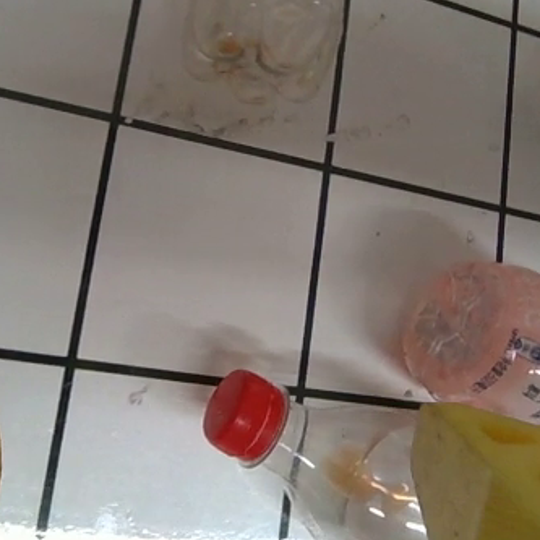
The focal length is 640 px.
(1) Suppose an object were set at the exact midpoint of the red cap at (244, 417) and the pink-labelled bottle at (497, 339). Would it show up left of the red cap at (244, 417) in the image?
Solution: no
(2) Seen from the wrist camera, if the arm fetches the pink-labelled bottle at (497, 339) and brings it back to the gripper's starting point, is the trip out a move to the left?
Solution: no
